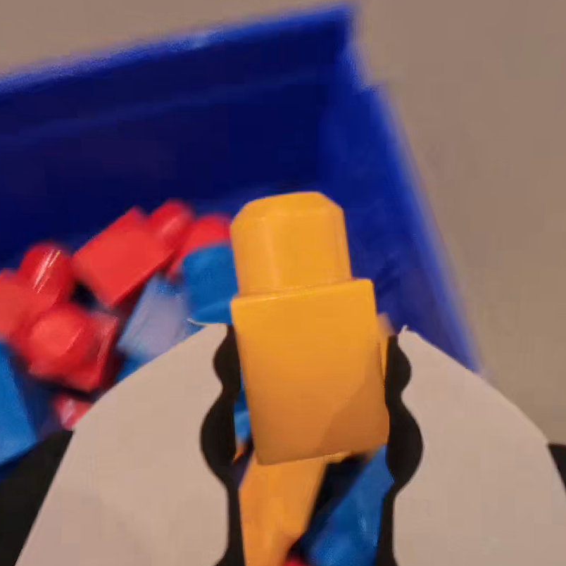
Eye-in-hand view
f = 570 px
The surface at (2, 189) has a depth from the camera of 27.1 centimetres.
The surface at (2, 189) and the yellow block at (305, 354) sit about 20.3 centimetres from each other.
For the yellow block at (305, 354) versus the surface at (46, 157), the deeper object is the surface at (46, 157).
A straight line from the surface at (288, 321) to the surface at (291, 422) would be 2.3 centimetres long.
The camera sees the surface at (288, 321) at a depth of 12.3 centimetres.
